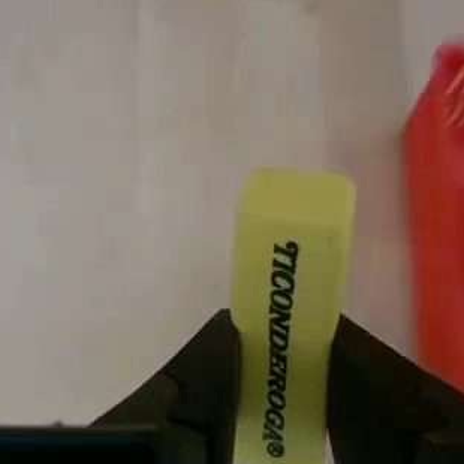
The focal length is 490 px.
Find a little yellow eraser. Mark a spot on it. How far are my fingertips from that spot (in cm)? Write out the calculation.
Where the fingertips would meet: pixel (275, 332), depth ≈ 11.0 cm
Little yellow eraser: pixel (289, 316), depth ≈ 8.8 cm
Forward = object depth - fingertip depth = 8.8 - 11.0 = -2.2 cm
Right of the fingertips ≈ 0.1 cm
Down from the fingertips ≈ -0.6 cm
Total distance = √(forward² + right² + down²) = √((-2.2)² + 0.1² + (-0.6)²) = 2.3 cm
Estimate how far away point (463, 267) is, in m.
0.250
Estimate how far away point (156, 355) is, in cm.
22.8
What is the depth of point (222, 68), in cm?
25.3
